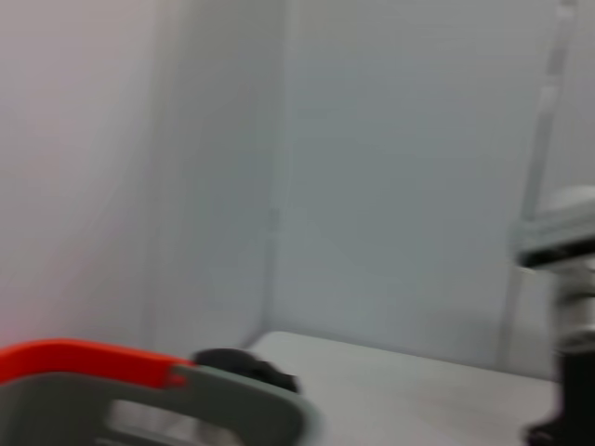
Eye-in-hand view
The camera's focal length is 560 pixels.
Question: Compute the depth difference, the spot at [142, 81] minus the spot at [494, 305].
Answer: About -30.6 cm

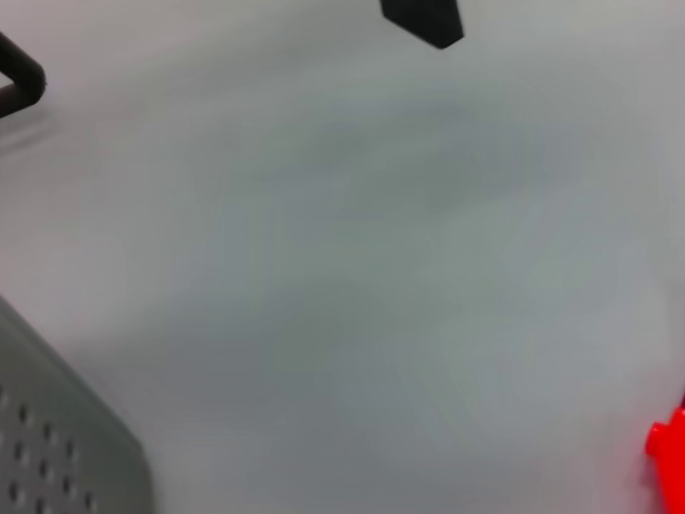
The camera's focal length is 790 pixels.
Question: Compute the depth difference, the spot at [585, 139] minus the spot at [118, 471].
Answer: About 6.5 cm

